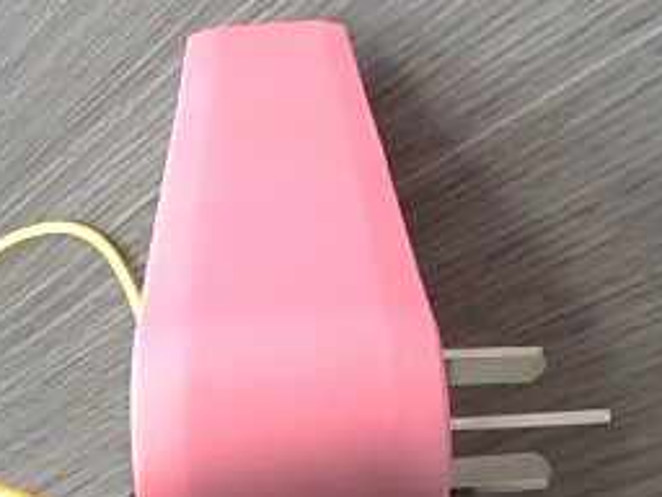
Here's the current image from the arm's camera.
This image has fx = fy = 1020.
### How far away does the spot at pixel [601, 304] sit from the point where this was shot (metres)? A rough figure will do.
Looks like 0.18 m.

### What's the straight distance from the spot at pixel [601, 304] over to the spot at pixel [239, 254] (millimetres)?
Roughly 90 mm.

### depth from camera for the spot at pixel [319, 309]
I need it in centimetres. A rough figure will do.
I'd estimate 10 cm.

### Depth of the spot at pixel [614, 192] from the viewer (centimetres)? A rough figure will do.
18 cm from the camera.

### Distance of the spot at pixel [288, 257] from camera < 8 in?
yes

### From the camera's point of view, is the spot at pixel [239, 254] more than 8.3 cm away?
yes

